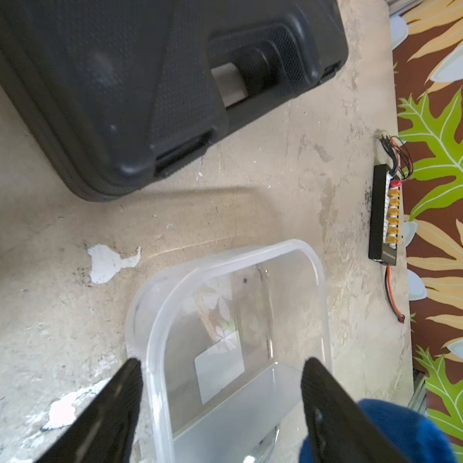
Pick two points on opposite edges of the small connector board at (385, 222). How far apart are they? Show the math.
Actual span ≈ 14.3 cm
Opposite edges: (383, 263), (388, 165)
Span in pixels = sqrt((388 - 383)^2 + (263 - 165)^2) = 98 px
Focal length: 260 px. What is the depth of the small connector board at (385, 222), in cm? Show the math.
Depth = focal length * actual span / span in pixels = 260 * 14.3 / 98 = 37.9 cm
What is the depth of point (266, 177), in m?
0.24
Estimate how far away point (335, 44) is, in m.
0.20
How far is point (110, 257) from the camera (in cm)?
15.1
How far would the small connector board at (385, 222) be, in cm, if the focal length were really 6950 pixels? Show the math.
Depth = focal length * actual span / span in pixels = 6950 * 14.3 / 98 = 1014.1 cm
